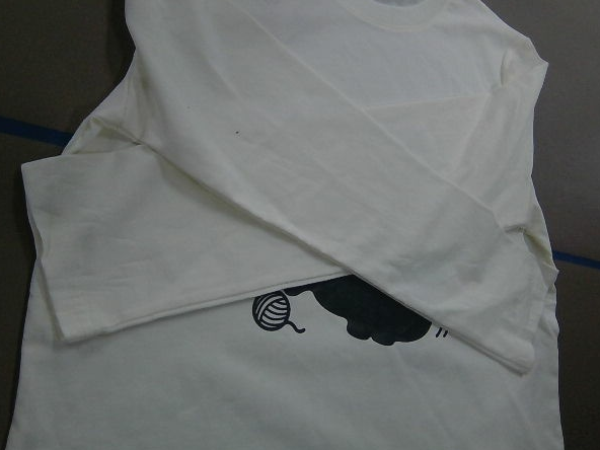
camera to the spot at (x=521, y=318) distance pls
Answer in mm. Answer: 477 millimetres
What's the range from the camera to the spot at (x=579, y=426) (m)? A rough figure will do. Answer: 0.50 metres
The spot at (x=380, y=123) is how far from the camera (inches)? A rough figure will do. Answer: 17 inches
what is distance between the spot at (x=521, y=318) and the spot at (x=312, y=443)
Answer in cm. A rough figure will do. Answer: 26 centimetres
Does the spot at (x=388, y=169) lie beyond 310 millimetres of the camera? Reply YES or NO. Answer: YES
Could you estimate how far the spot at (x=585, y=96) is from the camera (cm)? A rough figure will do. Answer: 60 centimetres
